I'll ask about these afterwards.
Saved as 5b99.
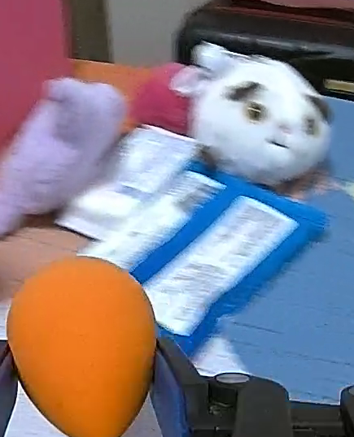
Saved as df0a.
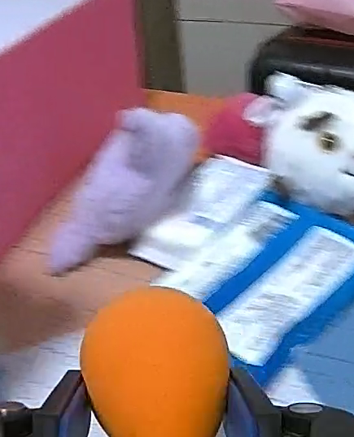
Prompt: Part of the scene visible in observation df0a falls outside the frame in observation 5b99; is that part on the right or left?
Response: left

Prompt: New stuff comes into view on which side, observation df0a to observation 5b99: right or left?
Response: right

